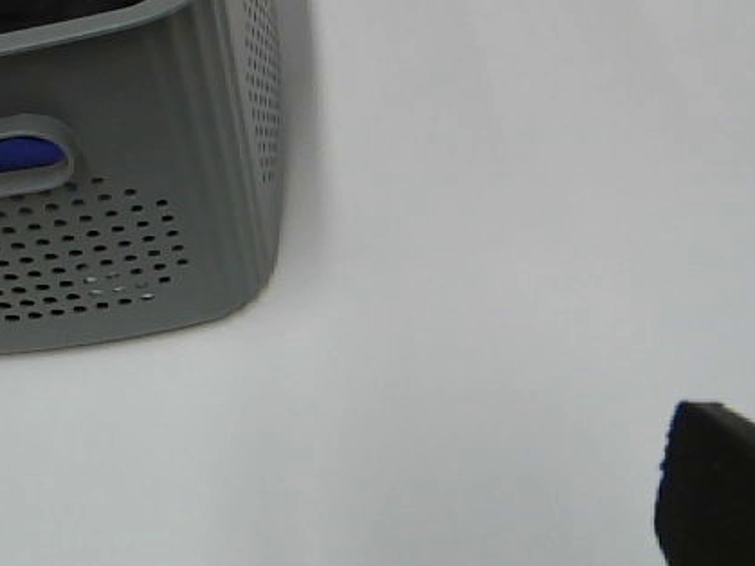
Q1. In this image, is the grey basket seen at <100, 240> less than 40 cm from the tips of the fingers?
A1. yes

